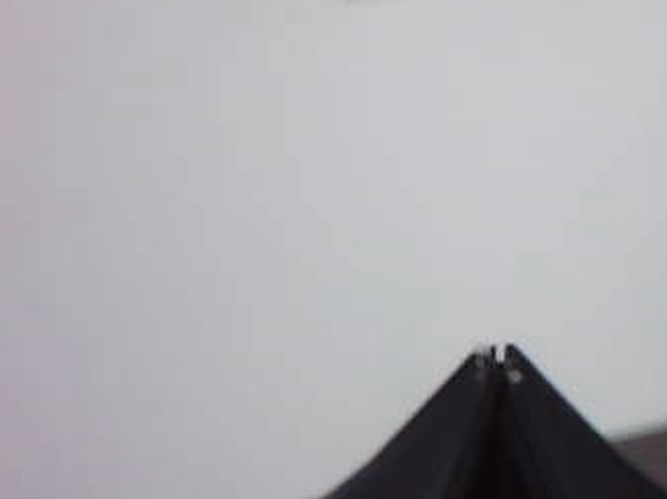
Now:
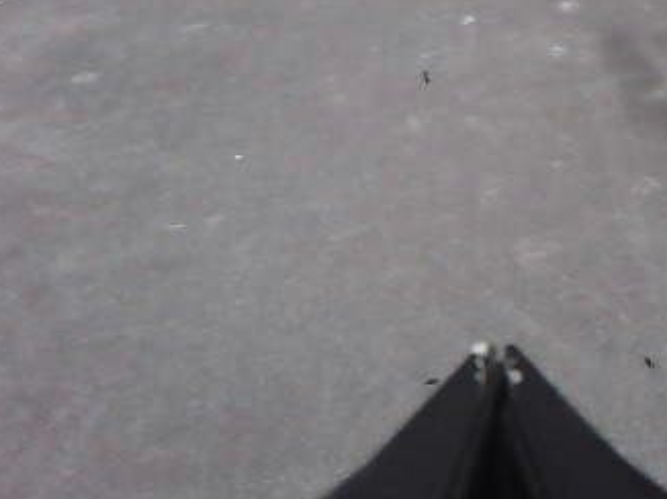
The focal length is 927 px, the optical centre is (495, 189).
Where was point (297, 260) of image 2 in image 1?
out of view
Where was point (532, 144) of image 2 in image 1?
out of view
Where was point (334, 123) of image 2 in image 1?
out of view
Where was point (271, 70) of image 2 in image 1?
out of view
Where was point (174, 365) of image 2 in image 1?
out of view
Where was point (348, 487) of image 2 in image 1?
on the gripper
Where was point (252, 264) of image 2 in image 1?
out of view
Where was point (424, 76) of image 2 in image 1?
out of view
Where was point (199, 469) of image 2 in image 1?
out of view
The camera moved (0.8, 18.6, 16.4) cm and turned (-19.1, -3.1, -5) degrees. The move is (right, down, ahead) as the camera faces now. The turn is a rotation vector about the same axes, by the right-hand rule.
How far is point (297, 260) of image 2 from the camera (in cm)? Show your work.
In image 1: out of view, so can't triangulate
Depth by eye ≈ 38.4 cm
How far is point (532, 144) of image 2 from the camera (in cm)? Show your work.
In image 1: out of view, so can't triangulate
Depth by eye ≈ 44.6 cm
